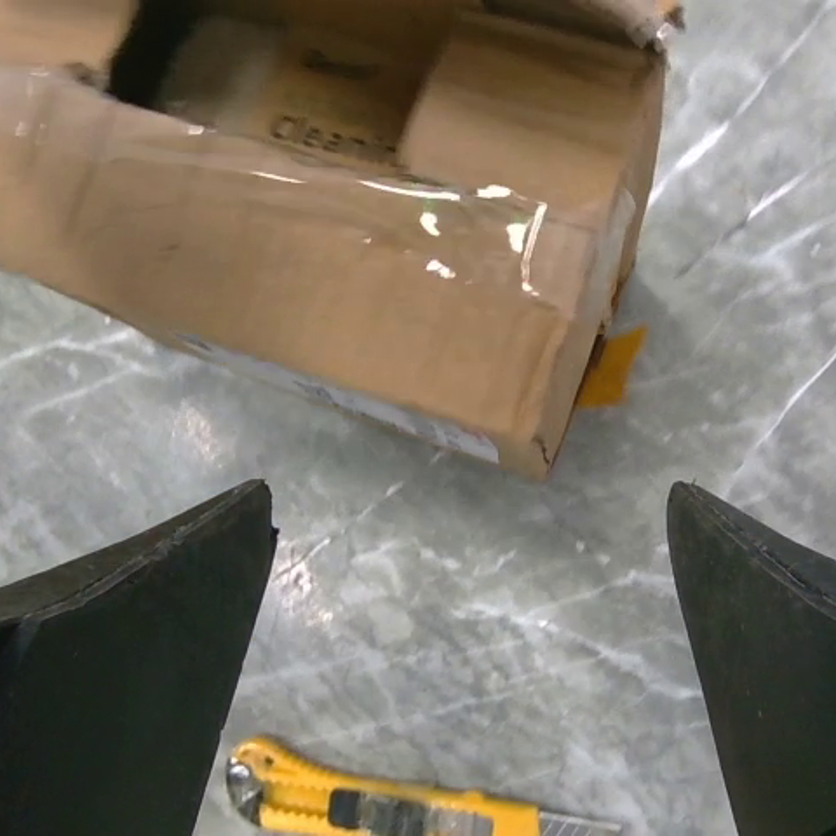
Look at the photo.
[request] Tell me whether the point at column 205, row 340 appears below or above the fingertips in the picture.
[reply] In the picture, the point at column 205, row 340 is above the fingertips.
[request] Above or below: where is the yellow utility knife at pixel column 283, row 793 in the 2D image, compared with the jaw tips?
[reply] In the 2D image, the yellow utility knife at pixel column 283, row 793 is below the jaw tips.
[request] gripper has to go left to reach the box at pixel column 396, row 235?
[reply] yes
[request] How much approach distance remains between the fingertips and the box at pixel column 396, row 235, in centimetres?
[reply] Looks like 6.2 cm.
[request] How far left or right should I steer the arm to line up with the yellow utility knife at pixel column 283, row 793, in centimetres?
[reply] I'd say 8.0 cm to the left.
